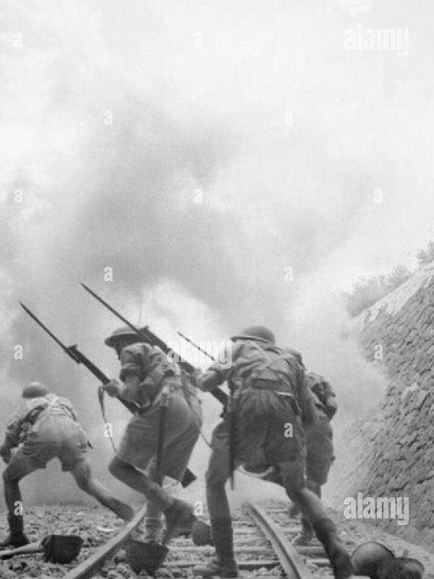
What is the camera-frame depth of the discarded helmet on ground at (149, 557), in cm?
471.9
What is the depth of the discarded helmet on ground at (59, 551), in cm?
494.9
